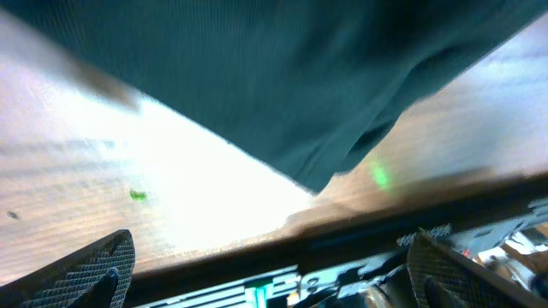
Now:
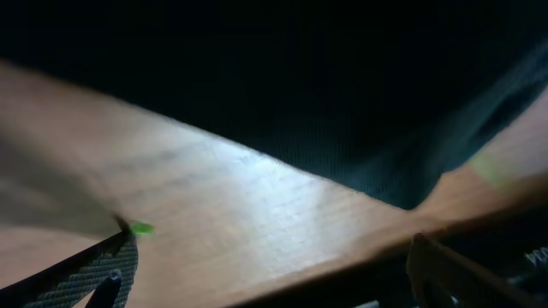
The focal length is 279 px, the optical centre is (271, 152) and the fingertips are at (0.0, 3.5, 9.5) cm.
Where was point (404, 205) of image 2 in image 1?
[314, 187]
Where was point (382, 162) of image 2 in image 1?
[302, 154]
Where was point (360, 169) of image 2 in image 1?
[287, 157]
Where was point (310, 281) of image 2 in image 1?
[247, 250]
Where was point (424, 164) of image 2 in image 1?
[324, 159]
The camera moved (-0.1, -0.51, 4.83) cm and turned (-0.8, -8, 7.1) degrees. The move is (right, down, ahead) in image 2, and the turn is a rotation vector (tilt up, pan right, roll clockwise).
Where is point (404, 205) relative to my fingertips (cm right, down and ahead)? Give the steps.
In image 1: (314, 187)
Lens distortion: small
Without the rotation = (314, 187) rotated by (0.8, 8, -7.1) degrees = (359, 176)
Parallax in x = 359 − 404 = -45 px
Pixels from centre = 359 − 271 = 88 px
Depth = (focal length × move right − pixels from centre × move ahead) ÷ parallax = (279 × (-0.1) − 88 × 4.83) ÷ (-45) = (-27.9 − 425.04) ÷ (-45) = -452.94 ÷ (-45) = 10.1 cm
Right of the camera = (x − centre x) × depth ÷ focal length = (404 − 271) × 10.1 ÷ 279 = 4.8 cm
Down from the camera = (y − centre y) × depth ÷ focal length = (205 − 152) × 10.1 ÷ 279 = 1.9 cm
From the fingertips = (right, down, depth) − fingertips = (4.8, 1.9, 10.1) − (0.0, 3.5, 9.5) = (4.8, -1.6, 0.6) cm
Between the fingers? maybe
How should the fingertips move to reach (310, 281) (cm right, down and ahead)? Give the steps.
In image 1: (247, 250)
Lens distortion: small
Without the rotation = (247, 250) rotated by (0.8, 8, -7.1) degrees = (298, 246)
Parallax in y = 246 − 281 = -35 px
Pixels from centre = 246 − 152 = 94 px
Depth = (focal length × move down − pixels from centre × move ahead) ÷ parallax = (279 × (-0.51) − 94 × 4.83) ÷ (-35) = (-142.29 − 454.02) ÷ (-35) = -596.31 ÷ (-35) = 17.0 cm
Right of the camera = (x − centre x) × depth ÷ focal length = (310 − 271) × 17.0 ÷ 279 = 2.4 cm
Down from the camera = (y − centre y) × depth ÷ focal length = (281 − 152) × 17.0 ÷ 279 = 7.9 cm
From the fingertips = (right, down, depth) − fingertips = (2.4, 7.9, 17.0) − (0.0, 3.5, 9.5) = (2.4, 4.4, 7.5) cm
Between the fingers? no
